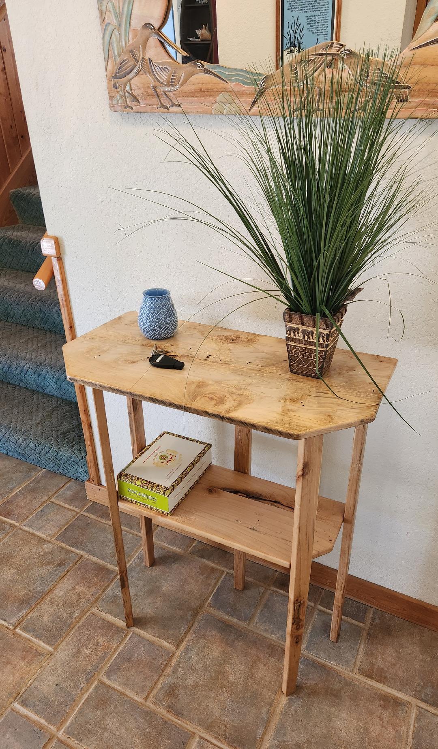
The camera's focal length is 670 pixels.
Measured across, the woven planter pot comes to 0.12 metres.
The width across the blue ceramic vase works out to 0.09 metres.
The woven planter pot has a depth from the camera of 1.42 metres.
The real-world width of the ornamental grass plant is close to 0.55 metres.
